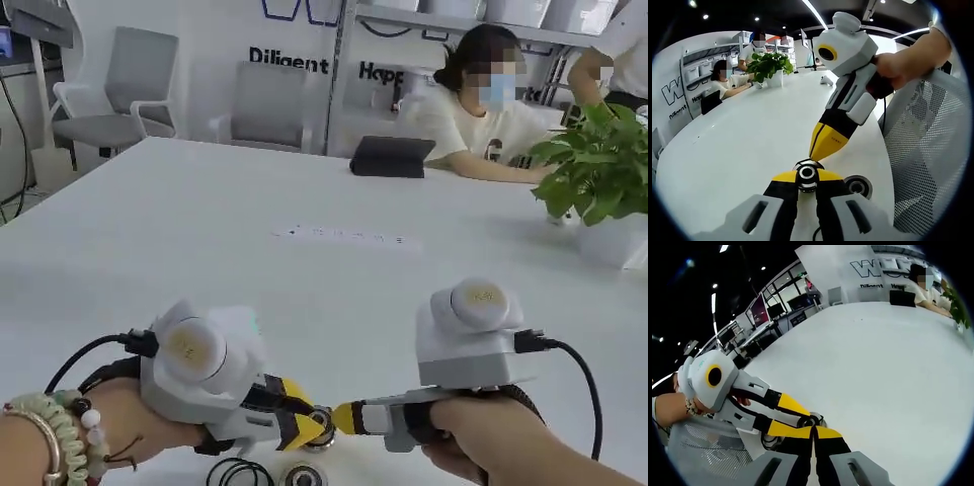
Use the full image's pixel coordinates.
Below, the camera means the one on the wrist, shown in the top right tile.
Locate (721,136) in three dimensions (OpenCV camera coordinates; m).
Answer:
(-0.277, 0.045, 0.244)

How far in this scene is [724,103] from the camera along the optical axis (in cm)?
64.2

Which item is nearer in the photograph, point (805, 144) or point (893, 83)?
point (893, 83)

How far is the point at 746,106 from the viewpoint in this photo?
0.46m

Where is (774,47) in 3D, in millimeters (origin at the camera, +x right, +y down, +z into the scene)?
(-1334, -2696, 2979)

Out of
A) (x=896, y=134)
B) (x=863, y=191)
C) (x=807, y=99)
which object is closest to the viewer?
(x=863, y=191)

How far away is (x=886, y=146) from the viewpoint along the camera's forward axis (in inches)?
7.21

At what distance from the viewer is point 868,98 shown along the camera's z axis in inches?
3.73

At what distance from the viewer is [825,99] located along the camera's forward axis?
0.40m

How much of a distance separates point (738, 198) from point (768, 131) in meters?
0.17

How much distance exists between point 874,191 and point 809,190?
8.9 centimetres

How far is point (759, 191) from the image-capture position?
0.381ft

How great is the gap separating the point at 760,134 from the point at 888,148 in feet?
0.98

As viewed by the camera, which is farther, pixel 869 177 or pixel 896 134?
pixel 896 134

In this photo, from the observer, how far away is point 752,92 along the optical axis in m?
0.73

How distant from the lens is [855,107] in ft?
0.33

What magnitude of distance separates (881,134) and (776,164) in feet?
0.72

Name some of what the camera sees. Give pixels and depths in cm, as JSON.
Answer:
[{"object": "small metal wheel", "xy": [806, 172], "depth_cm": 12.7}]
